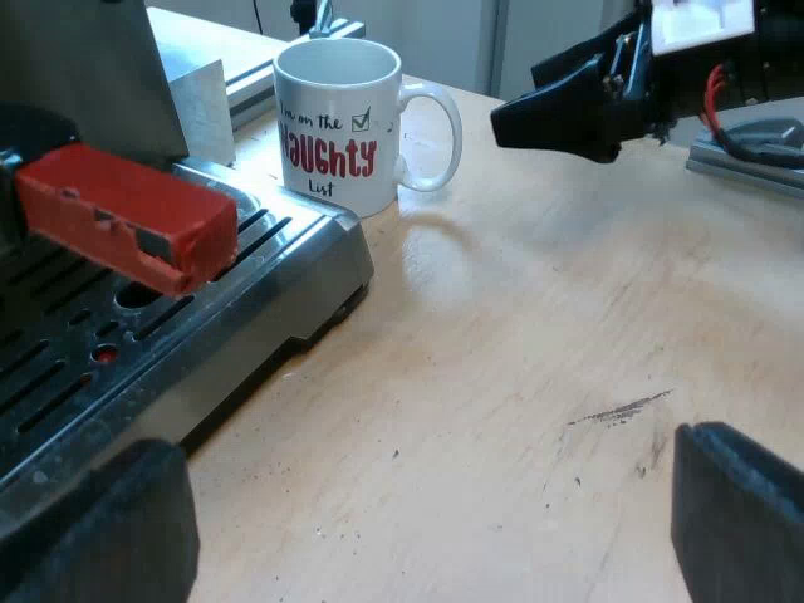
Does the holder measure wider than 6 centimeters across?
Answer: no
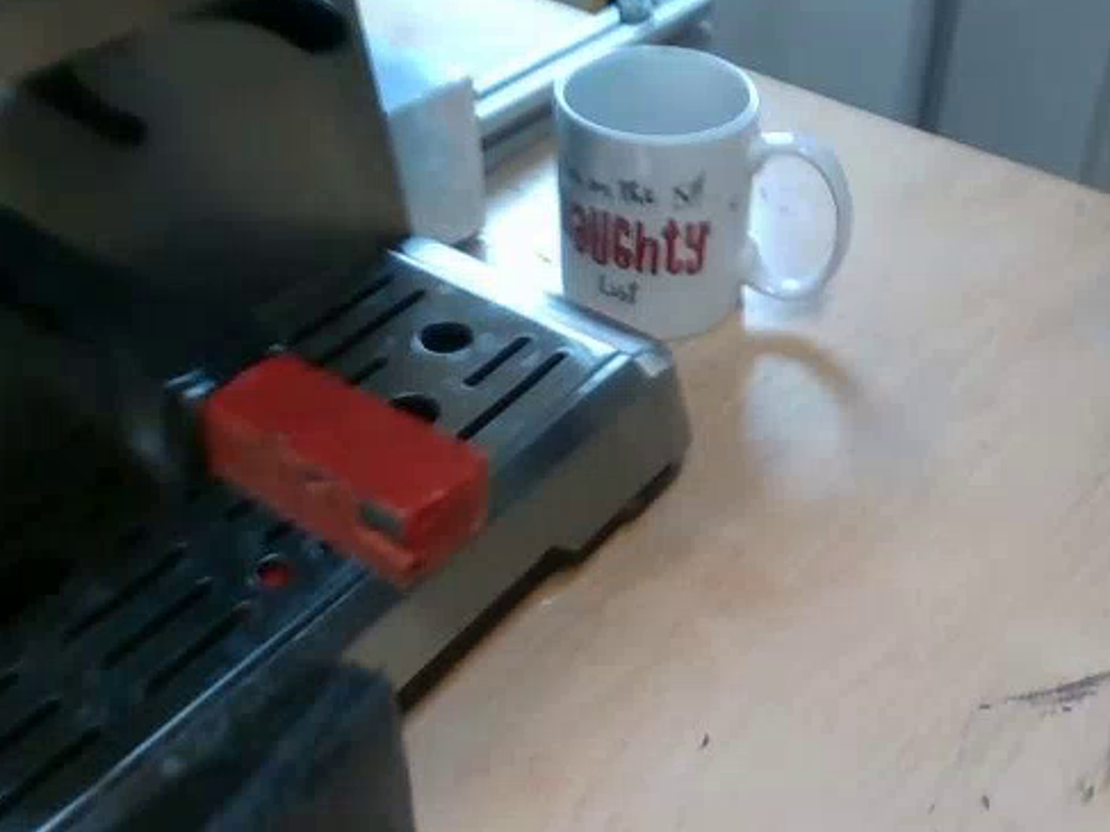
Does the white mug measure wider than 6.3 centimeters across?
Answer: yes
